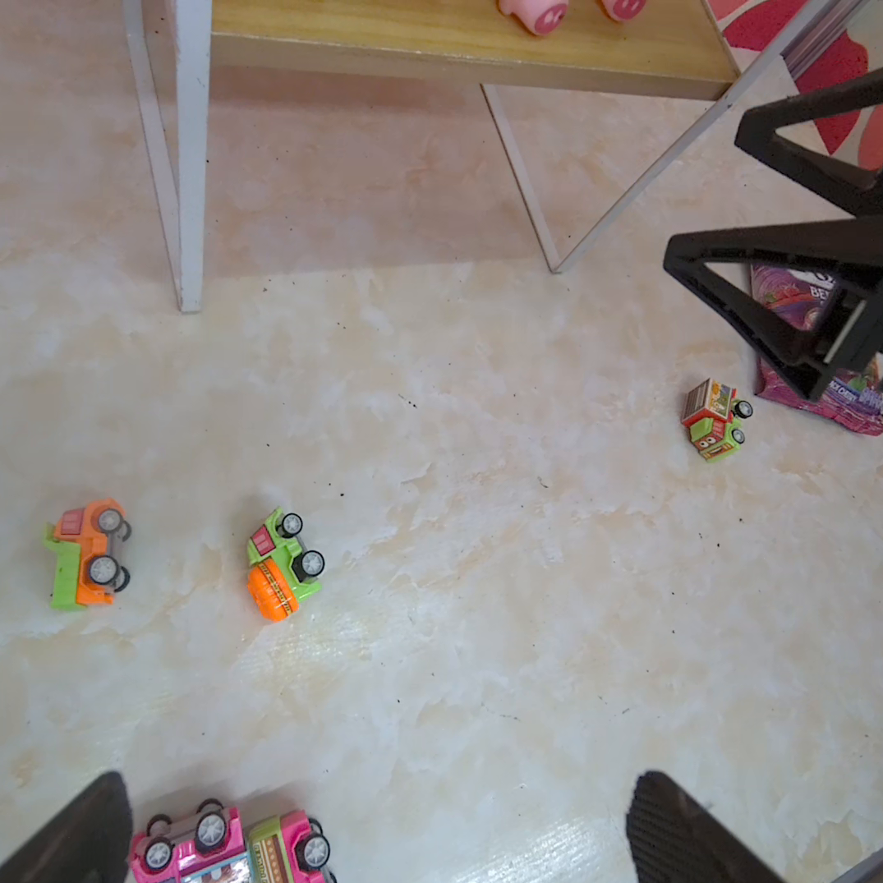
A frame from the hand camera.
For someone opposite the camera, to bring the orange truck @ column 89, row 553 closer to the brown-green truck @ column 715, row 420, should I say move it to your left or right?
Left
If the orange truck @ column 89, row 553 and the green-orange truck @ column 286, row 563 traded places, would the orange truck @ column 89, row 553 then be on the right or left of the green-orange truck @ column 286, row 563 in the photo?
Right
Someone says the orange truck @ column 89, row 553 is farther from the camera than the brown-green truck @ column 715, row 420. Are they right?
No
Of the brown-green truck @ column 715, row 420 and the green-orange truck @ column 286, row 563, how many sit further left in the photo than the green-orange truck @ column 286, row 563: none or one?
None
